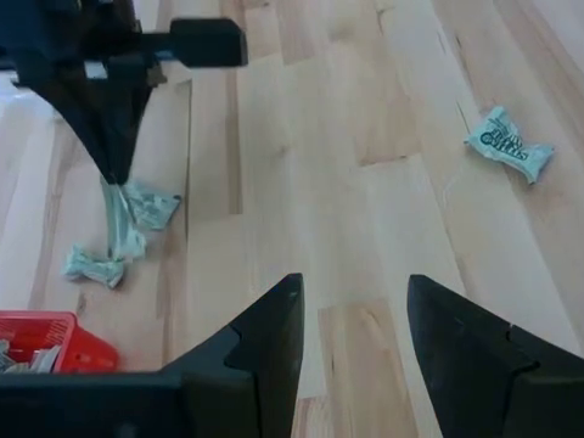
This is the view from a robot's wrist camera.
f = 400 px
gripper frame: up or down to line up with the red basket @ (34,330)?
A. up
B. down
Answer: B
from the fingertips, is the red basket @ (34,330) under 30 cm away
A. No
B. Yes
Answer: B
